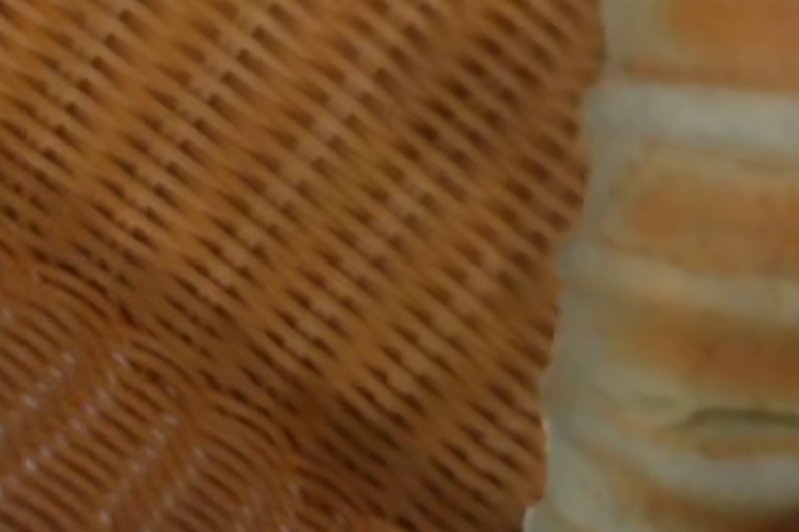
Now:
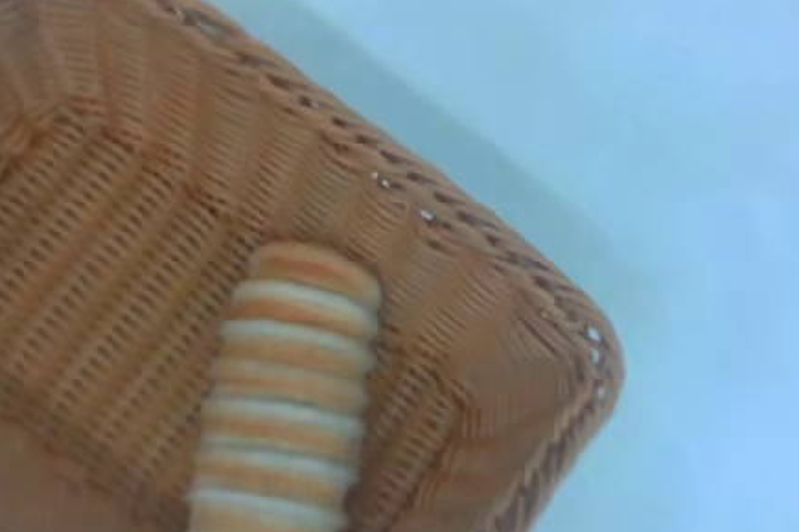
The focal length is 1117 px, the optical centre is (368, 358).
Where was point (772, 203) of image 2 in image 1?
out of view
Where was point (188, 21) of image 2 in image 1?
out of view
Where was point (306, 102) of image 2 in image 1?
out of view
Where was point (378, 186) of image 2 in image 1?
out of view
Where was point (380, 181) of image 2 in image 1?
out of view
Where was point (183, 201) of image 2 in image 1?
out of view
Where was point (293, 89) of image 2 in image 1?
out of view
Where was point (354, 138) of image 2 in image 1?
out of view
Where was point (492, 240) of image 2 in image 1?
out of view
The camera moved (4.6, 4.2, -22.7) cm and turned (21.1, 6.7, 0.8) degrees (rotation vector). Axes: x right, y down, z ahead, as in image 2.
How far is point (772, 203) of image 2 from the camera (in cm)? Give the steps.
In image 1: out of view, so can't triangulate
Estimated depth: about 51.0 cm
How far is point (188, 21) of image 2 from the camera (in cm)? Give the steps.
In image 1: out of view, so can't triangulate
Estimated depth: about 40.0 cm
